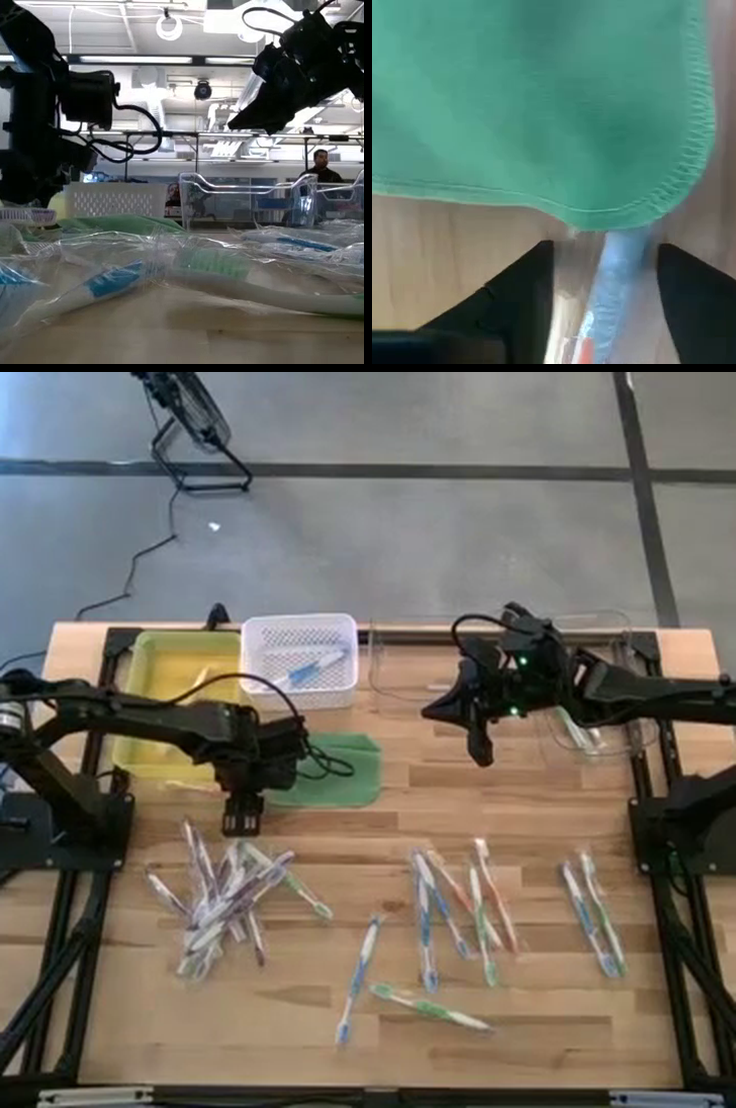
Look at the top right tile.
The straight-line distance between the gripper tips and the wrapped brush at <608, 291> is 8mm.
